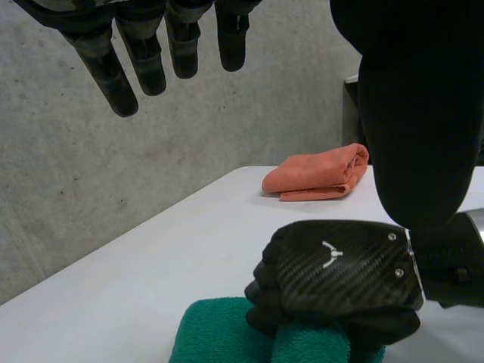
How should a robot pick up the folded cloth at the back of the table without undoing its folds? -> It should grip all the folded layers together and lift gently, keeping the cloth level.
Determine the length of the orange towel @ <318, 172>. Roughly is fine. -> 25cm
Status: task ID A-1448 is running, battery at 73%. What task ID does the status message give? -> The task ID is A-1448.
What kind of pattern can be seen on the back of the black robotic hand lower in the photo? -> The back of the hand has a woven, carbon-fibre-like pattern.
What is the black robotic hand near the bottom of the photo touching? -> The black robotic hand is touching a green cloth on the white table.
